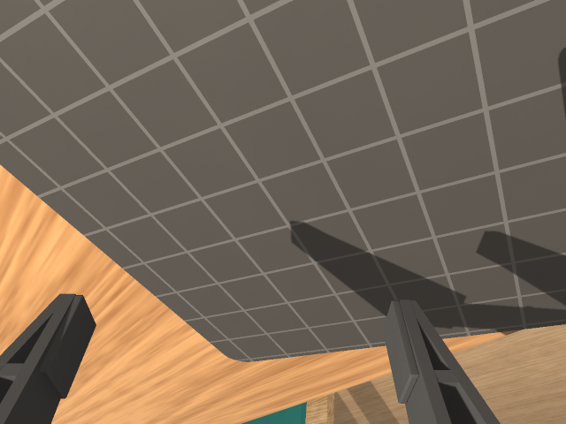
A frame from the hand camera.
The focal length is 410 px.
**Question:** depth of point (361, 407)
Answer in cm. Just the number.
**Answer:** 215.4

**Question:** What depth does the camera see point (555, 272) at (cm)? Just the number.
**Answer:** 20.3

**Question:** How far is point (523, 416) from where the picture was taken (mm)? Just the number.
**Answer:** 2010

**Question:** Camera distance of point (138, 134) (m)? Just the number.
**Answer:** 0.170

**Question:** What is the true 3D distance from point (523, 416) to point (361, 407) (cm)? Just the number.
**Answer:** 78.1

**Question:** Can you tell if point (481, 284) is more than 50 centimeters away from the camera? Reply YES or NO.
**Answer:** NO

